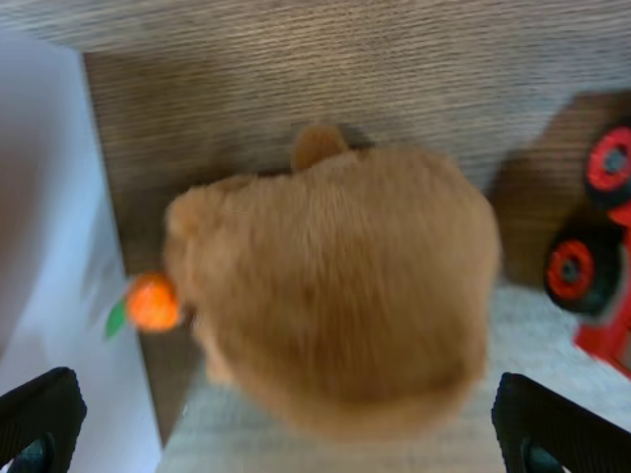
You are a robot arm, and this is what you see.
If you're looking at the red truck in the image and want to look at the brown plush toy next, which way do you shift your gaze, right or left?
A. left B. right
A
So that the arms' paths don't cross, which object should the left-hand arm in the image handle, the brown plush toy or the red truck?
A. the red truck B. the brown plush toy
B
